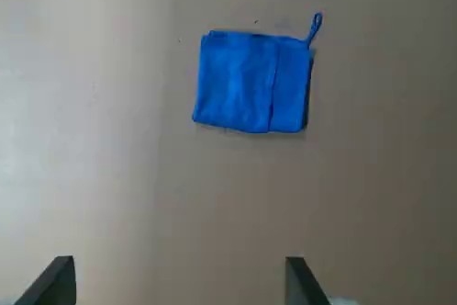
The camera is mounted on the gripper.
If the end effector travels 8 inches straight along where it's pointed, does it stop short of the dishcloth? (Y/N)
Y
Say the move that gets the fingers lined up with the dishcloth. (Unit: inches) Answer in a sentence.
To center the dishcloth on the tool axis, the gripper moves 3.4 inches right and 3.6 inches up.
